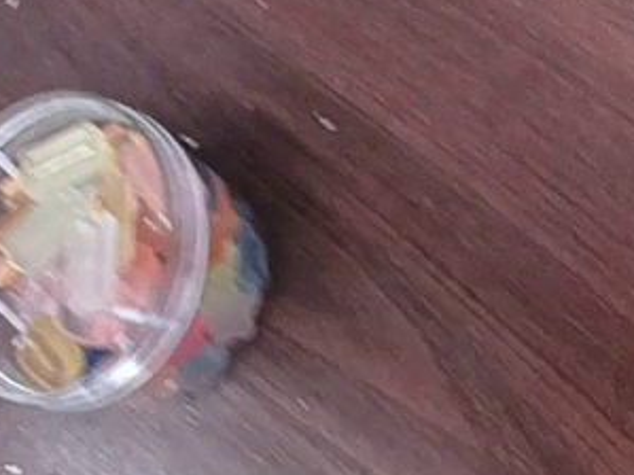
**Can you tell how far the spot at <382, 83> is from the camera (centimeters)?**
22.7

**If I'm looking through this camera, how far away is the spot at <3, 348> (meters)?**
0.182

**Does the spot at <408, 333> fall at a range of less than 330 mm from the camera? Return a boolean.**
True

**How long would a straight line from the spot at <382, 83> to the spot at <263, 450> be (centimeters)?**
12.0

